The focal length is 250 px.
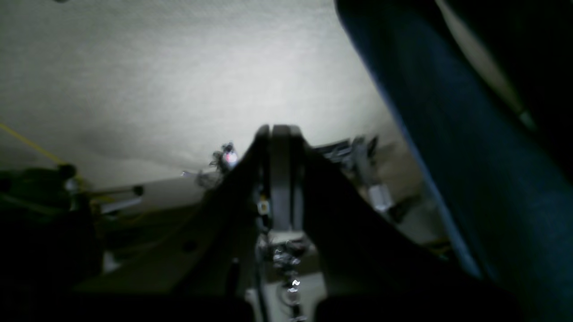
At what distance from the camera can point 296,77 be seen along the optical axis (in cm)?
98.5

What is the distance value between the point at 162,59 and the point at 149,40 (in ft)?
0.230

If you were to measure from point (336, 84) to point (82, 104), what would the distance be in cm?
99.1

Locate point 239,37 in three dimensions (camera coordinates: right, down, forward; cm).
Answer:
(-15.6, -40.0, 79.0)

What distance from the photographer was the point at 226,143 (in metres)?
1.294

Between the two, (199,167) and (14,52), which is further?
(199,167)

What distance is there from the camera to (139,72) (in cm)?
83.3

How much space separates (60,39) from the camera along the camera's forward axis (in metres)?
0.694

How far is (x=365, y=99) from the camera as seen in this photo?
118.9cm

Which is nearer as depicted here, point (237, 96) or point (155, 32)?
point (155, 32)

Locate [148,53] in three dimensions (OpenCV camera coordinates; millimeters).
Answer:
(-444, -347, 781)

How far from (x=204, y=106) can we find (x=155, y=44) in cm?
30.3

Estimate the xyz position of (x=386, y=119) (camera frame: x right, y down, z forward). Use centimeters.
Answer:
(55.6, -23.9, 137.6)

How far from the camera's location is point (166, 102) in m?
0.969

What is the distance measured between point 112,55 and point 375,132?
1.313 meters

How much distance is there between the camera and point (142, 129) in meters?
1.081

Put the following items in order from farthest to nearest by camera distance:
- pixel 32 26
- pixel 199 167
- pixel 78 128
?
pixel 199 167 > pixel 78 128 > pixel 32 26

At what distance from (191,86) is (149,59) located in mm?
164

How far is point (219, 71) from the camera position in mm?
891

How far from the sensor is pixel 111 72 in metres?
0.814

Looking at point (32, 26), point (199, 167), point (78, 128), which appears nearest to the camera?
point (32, 26)

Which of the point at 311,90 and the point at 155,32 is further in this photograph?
the point at 311,90

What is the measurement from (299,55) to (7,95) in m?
1.006
